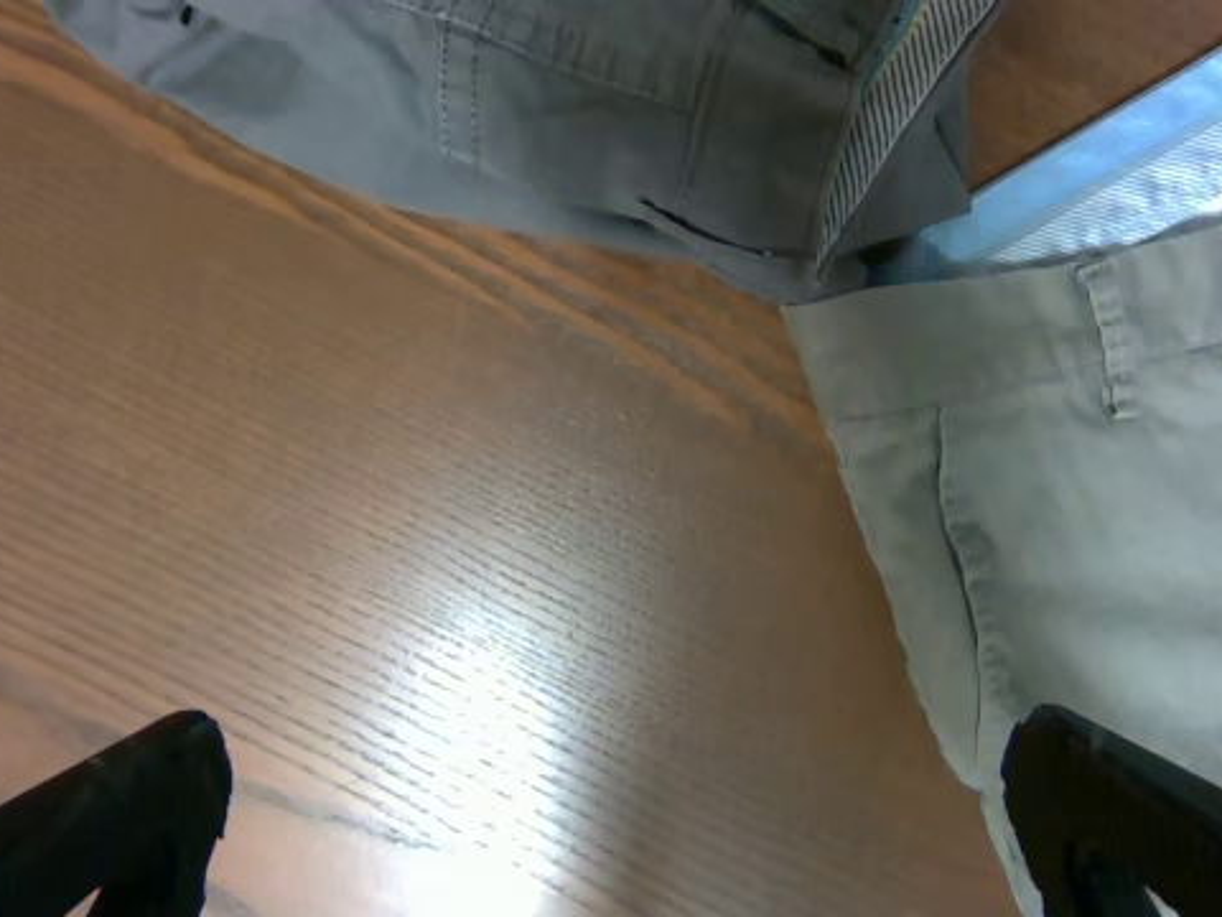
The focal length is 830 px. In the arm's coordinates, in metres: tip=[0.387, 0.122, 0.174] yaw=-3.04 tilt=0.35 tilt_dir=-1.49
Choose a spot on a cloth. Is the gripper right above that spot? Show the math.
Cloth: pixel (1126, 421)
Going straight down, the gripper lands at: (613, 502)
Error right in the picture ≈ 0.171 m
Error up in the picture ≈ 0.030 m
Picture right, in the arm's axes = (cos(yaw), sin(yaw)) = (cos(-3.04), sin(-3.04)) = (-0.995, -0.101)
Picture up, in the arm's axes = (-sin(yaw), cos(yaw)) = (0.101, -0.995)
Move = error right · picture right + error up · picture up = 0.171 · (-0.995, -0.101) + 0.030 · (0.101, -0.995) = (-0.167, -0.047) m
New position = tip + move = (0.387, 0.122) + (-0.167, -0.047) = (0.220, 0.075) m
Length of the move = √((-0.167)² + (-0.047)²) = 0.173 m
Lined up (within 0.02 m)? 0.173 ≥ 0.02, so no
